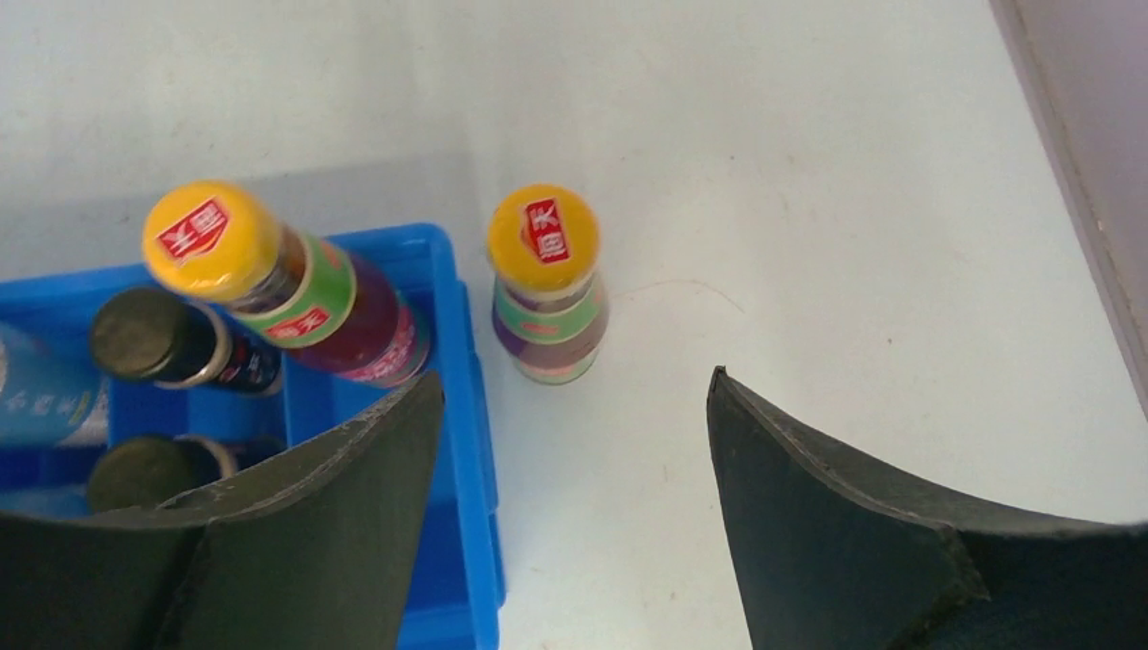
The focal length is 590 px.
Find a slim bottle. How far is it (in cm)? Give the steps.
Pixel: (301, 290)
Opposite edges: (260, 335), (315, 237)
Span in pixels = √((315 − 260)² + (335 − 237)²) = 112 px
True span ≈ 3.8 cm
Depth = focal length × true span / span in pixels = 590 × 3.8 / 112 = 20.0 cm
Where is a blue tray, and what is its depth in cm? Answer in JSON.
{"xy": [49, 305], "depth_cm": 27.0}
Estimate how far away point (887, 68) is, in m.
0.394
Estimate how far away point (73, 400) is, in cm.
28.0
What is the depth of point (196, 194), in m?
0.159
